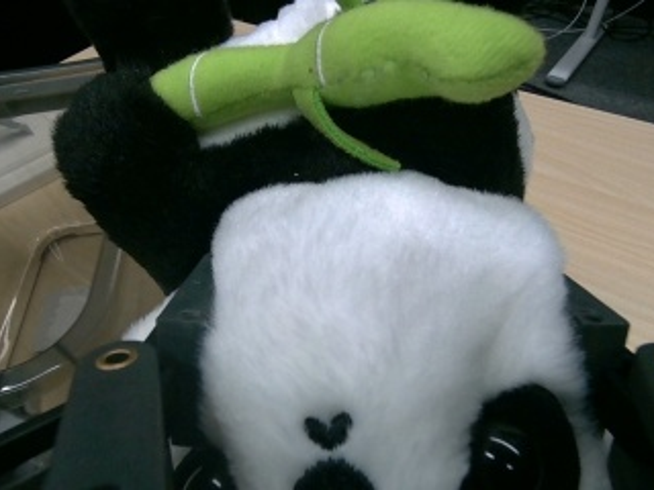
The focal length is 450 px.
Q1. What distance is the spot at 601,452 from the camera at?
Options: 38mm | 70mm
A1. 70mm

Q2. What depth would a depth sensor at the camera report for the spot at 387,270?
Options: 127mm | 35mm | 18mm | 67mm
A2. 67mm

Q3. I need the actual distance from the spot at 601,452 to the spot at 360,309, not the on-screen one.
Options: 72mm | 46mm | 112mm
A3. 46mm

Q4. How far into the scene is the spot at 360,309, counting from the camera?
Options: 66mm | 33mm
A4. 66mm

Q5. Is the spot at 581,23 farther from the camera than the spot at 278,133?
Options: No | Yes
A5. Yes

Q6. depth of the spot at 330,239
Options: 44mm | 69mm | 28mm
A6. 69mm

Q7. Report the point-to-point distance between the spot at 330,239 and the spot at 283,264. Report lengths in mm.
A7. 8mm

